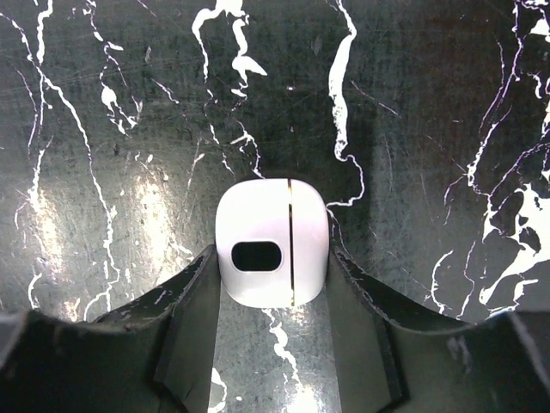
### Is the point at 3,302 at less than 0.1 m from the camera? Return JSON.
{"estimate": false}

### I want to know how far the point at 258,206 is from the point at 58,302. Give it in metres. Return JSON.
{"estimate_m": 0.112}

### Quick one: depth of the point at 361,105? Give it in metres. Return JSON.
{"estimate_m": 0.137}

